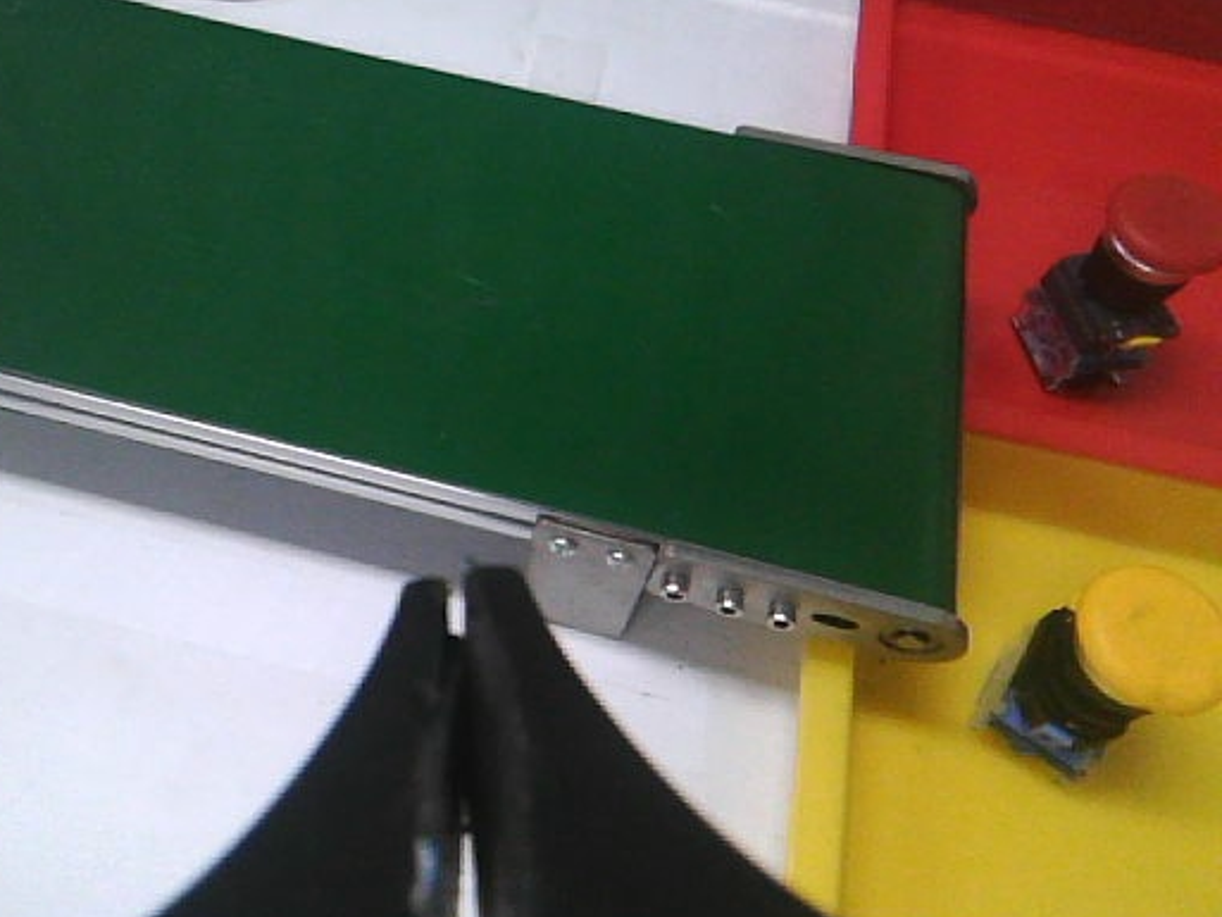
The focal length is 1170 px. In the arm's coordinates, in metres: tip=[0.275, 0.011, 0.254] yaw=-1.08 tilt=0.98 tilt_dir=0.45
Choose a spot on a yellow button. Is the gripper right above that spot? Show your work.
Yellow button: pixel (1144, 625)
Going straight down, the gripper lands: below the picture
Offset right in the picture ~ 0.177 m
Offset up in the picture ~ 0.072 m
Picture right, in the arm's axes = (cos(yaw), sin(yaw)) = (cos(-1.08), sin(-1.08)) = (0.471, -0.882)
Picture up, in the arm's axes = (-sin(yaw), cos(yaw)) = (0.882, 0.471)
Move = offset right * picture right + offset up * picture up = 0.177 * (0.471, -0.882) + 0.072 * (0.882, 0.471) = (0.147, -0.122) m
Target = tip + move = (0.275, 0.011) + (0.147, -0.122) = (0.422, -0.111) m
Distance to move = sqrt(0.147**2 + (-0.122)**2) = 0.191 m
Lined up (within 0.02 m)? 0.191 >= 0.02, so no
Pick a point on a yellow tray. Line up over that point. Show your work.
Yellow tray: pixel (932, 837)
Going straight down, the gripper lands: below the picture
Offset right in the picture ~ 0.142 m
Offset up in the picture ~ 0.039 m
Picture right, in the arm's axes = (cos(yaw), sin(yaw)) = (cos(-1.08), sin(-1.08)) = (0.471, -0.882)
Picture up, in the arm's axes = (-sin(yaw), cos(yaw)) = (0.882, 0.471)
Move = offset right * picture right + offset up * picture up = 0.142 * (0.471, -0.882) + 0.039 * (0.882, 0.471) = (0.101, -0.107) m
Target = tip + move = (0.275, 0.011) + (0.101, -0.107) = (0.376, -0.096) m
Distance to move = sqrt(0.101**2 + (-0.107)**2) = 0.147 m
Lined up already (within 0.02 m)? 0.147 >= 0.02, so no
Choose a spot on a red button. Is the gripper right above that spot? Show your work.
Red button: pixel (1161, 217)
Going straight down, the gripper lands: below the picture
Offset right in the picture ~ 0.222 m
Offset up in the picture ~ 0.199 m
Picture right, in the arm's axes = (cos(yaw), sin(yaw)) = (cos(-1.08), sin(-1.08)) = (0.471, -0.882)
Picture up, in the arm's axes = (-sin(yaw), cos(yaw)) = (0.882, 0.471)
Move = offset right * picture right + offset up * picture up = 0.222 * (0.471, -0.882) + 0.199 * (0.882, 0.471) = (0.280, -0.102) m
Target = tip + move = (0.275, 0.011) + (0.280, -0.102) = (0.555, -0.091) m
Distance to move = sqrt(0.280**2 + (-0.102)**2) = 0.298 m
Lined up (within 0.02 m)? 0.298 >= 0.02, so no
